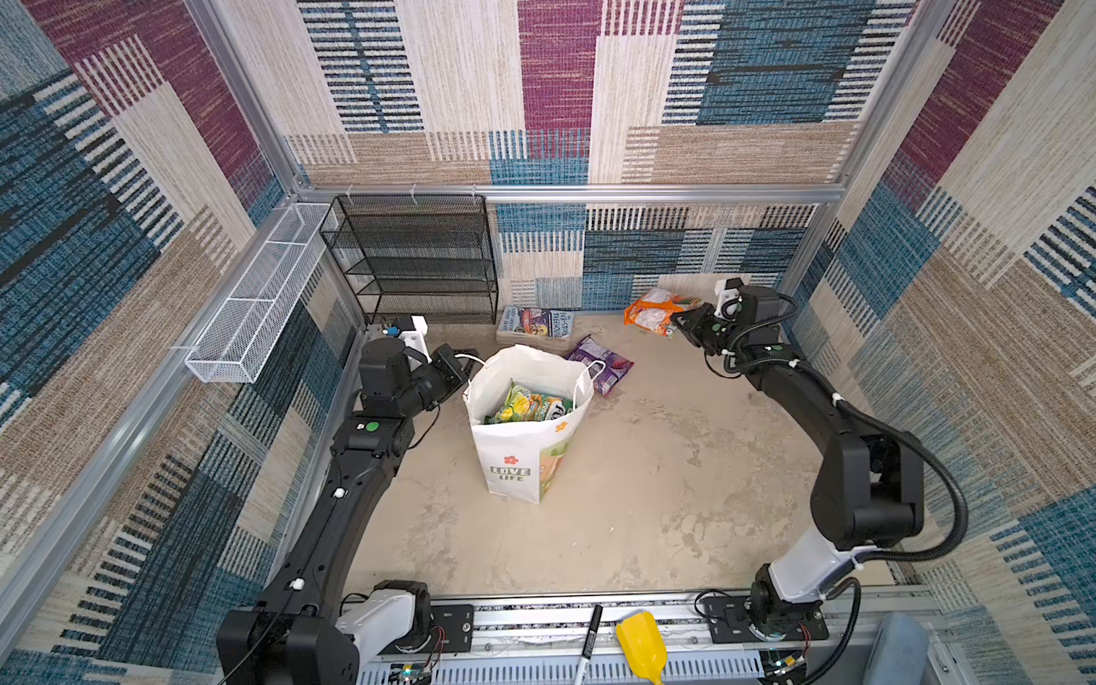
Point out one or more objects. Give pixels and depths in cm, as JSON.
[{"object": "paperback book", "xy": [542, 322], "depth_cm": 119.3}, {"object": "white wire mesh basket", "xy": [282, 260], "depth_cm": 86.1}, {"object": "black wire shelf rack", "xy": [390, 242], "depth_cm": 107.6}, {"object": "grey blue padded stool", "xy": [900, 653], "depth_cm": 69.5}, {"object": "yellow plastic scoop", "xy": [642, 639], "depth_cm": 73.3}]
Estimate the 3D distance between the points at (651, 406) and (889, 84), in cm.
78.7
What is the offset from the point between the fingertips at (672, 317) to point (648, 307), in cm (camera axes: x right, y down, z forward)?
-3.7, -2.7, 5.9
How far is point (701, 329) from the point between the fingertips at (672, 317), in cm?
10.4
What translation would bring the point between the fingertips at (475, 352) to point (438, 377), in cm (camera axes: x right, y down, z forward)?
-3.9, 3.8, -10.1
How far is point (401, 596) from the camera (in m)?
0.63
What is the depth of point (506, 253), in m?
1.13
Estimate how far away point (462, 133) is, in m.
0.88
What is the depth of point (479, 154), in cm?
91.9
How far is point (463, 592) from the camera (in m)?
0.79
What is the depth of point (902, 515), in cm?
47.7
